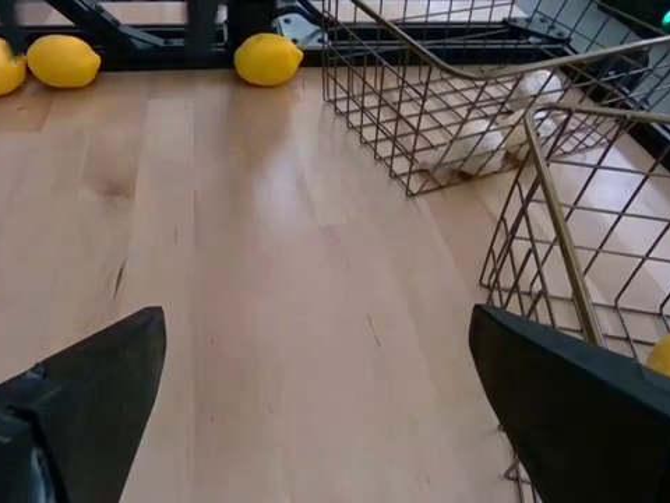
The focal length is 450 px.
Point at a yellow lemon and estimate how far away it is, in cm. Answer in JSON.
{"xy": [64, 60], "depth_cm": 44.6}
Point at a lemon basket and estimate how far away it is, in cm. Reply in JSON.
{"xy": [600, 267], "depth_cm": 33.4}
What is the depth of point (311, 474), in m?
0.233
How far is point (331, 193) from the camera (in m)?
0.378
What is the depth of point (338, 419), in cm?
25.2
